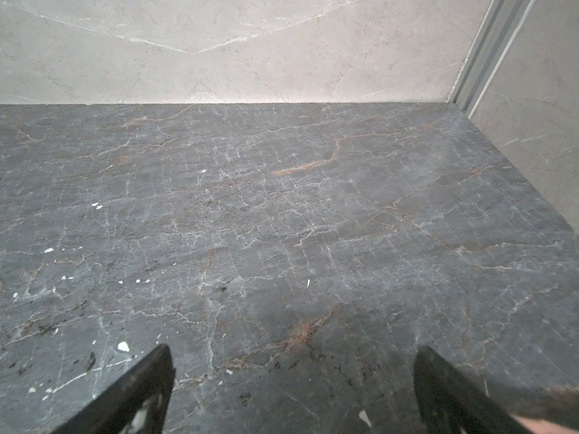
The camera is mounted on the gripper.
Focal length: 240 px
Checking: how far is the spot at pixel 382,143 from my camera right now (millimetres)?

about 320 millimetres

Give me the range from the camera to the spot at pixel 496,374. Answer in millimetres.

about 153 millimetres

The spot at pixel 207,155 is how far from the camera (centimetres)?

about 30.4 centimetres

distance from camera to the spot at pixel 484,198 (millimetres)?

about 253 millimetres

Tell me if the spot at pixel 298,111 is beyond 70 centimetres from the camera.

no

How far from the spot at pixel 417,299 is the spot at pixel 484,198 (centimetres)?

about 15.1 centimetres

